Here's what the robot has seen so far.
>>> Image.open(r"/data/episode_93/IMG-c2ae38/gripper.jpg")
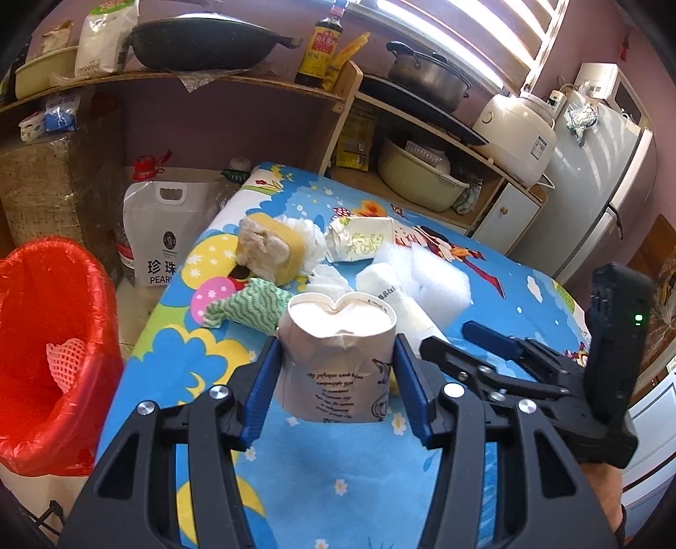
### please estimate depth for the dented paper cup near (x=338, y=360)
Maybe 10.4 centimeters.

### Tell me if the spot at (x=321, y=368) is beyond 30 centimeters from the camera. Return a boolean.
false

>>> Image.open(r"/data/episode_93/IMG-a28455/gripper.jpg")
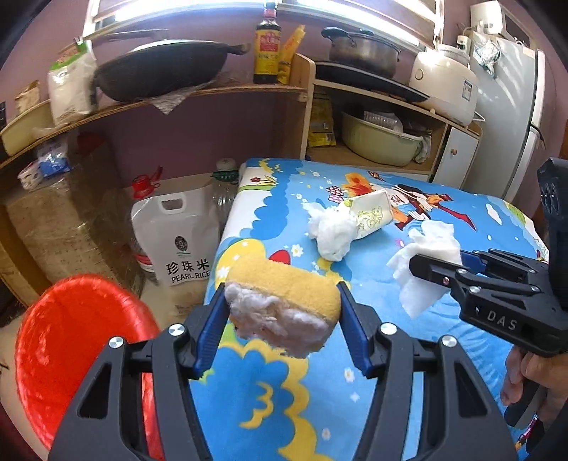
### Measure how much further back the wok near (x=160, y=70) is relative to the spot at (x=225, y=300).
Roughly 16.7 centimeters farther from the camera.

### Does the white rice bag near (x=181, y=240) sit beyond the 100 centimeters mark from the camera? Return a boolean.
false

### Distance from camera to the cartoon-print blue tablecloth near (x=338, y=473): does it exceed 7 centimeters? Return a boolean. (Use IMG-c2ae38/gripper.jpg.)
true

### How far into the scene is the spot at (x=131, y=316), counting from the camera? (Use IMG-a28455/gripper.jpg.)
The depth is 17.5 centimeters.

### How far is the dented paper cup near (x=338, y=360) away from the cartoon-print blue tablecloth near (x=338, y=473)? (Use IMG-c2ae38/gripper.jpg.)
Best guess: 11.5 centimeters.

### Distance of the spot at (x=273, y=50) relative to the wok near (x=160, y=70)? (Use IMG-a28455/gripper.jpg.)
Roughly 28.3 centimeters.

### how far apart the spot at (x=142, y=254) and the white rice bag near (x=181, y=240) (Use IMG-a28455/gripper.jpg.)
I get 20.2 centimeters.

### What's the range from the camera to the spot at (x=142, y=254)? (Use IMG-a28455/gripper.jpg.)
63.4 centimeters, roughly.

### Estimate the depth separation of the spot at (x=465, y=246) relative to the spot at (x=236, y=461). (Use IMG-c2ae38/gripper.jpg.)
Estimated 40.2 centimeters.

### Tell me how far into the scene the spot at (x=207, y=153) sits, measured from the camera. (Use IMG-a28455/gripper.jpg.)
70.1 centimeters.

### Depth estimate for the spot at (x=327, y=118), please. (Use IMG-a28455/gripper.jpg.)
Approximately 60.1 centimeters.

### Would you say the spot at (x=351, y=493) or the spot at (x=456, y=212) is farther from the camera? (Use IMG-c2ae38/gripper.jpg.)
My answer is the spot at (x=456, y=212).

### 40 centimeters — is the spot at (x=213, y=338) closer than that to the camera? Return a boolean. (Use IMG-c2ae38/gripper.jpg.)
true

